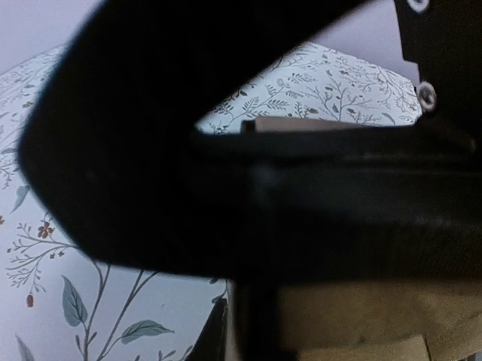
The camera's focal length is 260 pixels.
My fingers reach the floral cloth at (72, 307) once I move 90 millimeters left, 23 millimeters down and 5 millimeters forward.
